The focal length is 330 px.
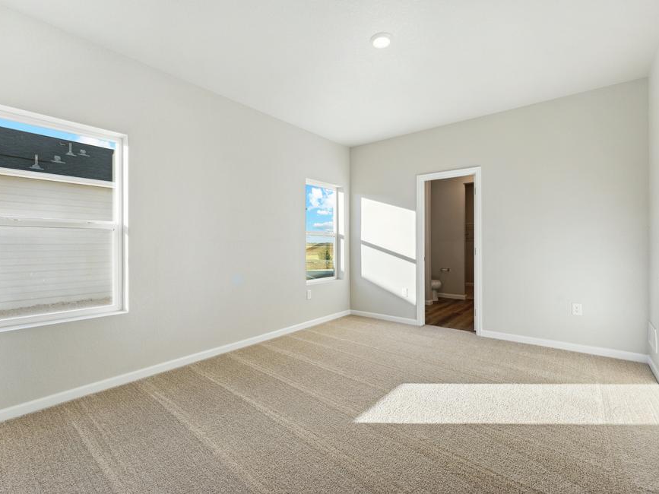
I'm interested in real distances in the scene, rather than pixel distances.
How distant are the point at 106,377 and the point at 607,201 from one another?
481 centimetres

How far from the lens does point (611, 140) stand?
321 centimetres

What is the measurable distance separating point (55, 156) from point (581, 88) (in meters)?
4.74

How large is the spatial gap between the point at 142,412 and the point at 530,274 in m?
3.91

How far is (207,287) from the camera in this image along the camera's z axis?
3.33 meters

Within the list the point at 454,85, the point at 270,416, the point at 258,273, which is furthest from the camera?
the point at 258,273

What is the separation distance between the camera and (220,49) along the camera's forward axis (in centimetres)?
265

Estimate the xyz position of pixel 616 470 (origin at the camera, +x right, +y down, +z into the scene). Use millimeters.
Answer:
(1431, 1113, 1625)

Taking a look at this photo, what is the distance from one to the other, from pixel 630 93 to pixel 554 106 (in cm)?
61

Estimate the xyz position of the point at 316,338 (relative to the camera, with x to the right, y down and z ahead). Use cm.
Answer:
(-15, 110, 396)

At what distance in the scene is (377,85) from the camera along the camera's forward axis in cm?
323

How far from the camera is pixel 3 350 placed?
2.17 meters

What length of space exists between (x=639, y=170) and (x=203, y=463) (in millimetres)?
4261

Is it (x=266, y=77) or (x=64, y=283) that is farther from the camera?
(x=266, y=77)

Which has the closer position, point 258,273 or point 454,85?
point 454,85

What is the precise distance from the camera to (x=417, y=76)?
3.05 m

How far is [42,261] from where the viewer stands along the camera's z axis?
7.88 feet

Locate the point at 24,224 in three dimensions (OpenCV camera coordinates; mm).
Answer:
(-2127, -157, 2312)

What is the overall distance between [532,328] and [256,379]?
9.97 ft

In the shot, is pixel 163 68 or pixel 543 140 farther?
pixel 543 140

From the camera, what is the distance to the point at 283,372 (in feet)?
9.66

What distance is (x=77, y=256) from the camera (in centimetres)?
257

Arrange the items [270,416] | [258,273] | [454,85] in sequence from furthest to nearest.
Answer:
[258,273], [454,85], [270,416]
